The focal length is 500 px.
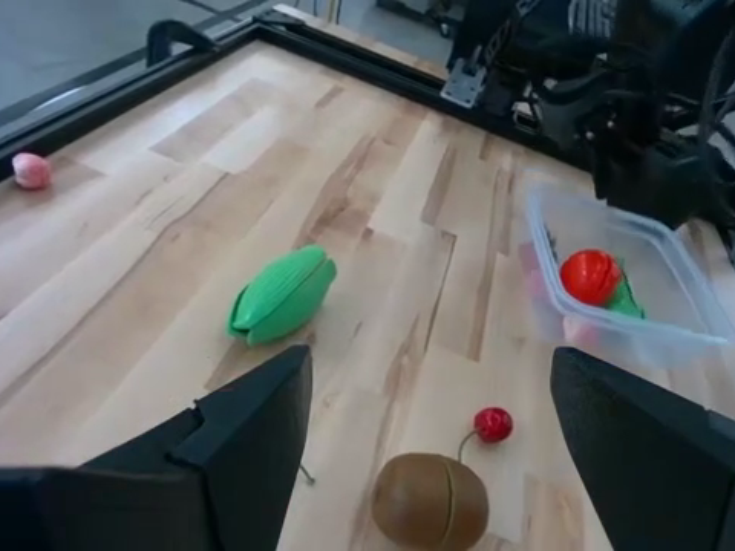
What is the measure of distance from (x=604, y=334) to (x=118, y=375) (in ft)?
1.22

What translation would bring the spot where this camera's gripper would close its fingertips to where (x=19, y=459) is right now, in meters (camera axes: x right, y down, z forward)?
(-0.199, 0.077, 0.158)

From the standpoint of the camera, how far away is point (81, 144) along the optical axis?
0.45 metres

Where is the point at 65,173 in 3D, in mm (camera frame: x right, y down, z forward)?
(-251, -85, 421)

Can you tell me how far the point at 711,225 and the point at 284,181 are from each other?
605 mm

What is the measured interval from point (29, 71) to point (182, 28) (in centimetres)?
178.2

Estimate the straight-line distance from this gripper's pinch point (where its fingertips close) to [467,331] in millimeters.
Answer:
317

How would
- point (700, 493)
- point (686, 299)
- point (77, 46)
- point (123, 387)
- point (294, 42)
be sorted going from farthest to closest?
point (77, 46)
point (294, 42)
point (686, 299)
point (123, 387)
point (700, 493)

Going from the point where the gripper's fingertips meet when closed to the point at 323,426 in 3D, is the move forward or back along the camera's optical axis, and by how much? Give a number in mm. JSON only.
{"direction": "forward", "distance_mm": 209}

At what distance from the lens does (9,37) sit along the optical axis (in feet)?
6.81

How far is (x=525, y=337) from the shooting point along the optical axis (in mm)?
431

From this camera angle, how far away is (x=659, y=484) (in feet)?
0.23

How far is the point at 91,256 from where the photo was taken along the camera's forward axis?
0.37 metres

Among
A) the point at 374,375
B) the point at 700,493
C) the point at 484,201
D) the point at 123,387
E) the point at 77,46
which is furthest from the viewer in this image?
the point at 77,46

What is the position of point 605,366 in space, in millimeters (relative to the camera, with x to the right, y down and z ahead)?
(45, 17, 92)

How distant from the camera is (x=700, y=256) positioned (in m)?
0.62

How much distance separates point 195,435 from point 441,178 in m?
0.55

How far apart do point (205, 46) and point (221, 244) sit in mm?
352

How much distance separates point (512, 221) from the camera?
0.56 meters

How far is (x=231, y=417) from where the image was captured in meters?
0.07

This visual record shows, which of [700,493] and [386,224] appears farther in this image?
[386,224]

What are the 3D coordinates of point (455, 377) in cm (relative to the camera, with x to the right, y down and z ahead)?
(6.7, 7.8, 37.5)

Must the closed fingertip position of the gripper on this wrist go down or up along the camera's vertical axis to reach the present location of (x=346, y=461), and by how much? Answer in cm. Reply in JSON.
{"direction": "down", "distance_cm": 9.5}

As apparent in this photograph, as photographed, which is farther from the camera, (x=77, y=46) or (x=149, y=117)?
(x=77, y=46)

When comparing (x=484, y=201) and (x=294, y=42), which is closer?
(x=484, y=201)

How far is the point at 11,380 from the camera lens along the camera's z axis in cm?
29.4

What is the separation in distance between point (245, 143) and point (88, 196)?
17.0 cm
